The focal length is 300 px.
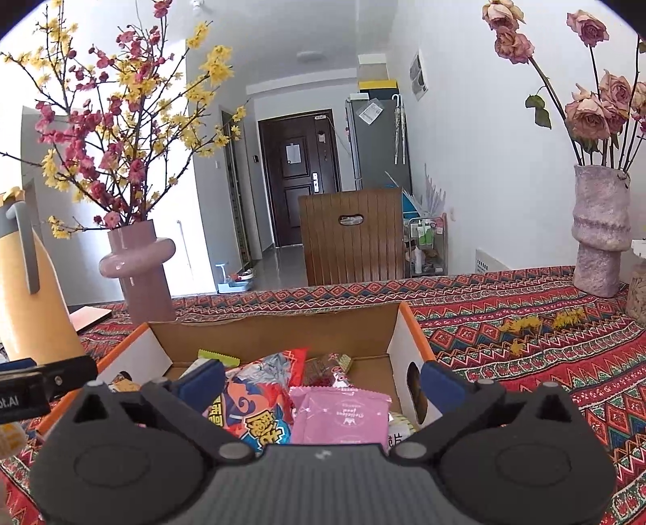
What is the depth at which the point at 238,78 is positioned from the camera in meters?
3.351

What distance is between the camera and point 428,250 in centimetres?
188.2

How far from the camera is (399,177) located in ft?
9.061

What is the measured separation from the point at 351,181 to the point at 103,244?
351.3 centimetres

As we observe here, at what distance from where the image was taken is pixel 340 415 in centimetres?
18.2

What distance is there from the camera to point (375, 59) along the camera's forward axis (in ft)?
9.224

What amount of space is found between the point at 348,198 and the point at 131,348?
3.131 ft

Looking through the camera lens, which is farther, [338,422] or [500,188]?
[500,188]

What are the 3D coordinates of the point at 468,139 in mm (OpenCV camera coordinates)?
(722, -762, 1238)

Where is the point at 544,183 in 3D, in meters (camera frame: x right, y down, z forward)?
(0.700, -0.342, 0.720)

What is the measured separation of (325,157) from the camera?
4.351 m

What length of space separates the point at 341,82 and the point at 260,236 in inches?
103.86

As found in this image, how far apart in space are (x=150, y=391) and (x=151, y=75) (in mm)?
525

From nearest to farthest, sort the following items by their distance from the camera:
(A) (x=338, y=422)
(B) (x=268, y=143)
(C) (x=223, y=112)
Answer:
(A) (x=338, y=422)
(C) (x=223, y=112)
(B) (x=268, y=143)

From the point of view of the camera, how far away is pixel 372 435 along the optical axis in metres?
0.169

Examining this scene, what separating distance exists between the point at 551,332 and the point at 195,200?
9.165 feet

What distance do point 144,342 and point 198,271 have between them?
2646 millimetres

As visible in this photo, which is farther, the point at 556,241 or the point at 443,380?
the point at 556,241

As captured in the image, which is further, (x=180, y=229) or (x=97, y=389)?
(x=180, y=229)

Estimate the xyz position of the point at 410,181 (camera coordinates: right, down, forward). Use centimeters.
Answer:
(85.8, -108.9, 276.6)

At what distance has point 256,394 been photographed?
0.770 feet

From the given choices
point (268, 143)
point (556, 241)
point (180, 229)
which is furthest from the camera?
point (268, 143)

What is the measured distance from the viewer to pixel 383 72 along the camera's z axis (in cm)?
285.9
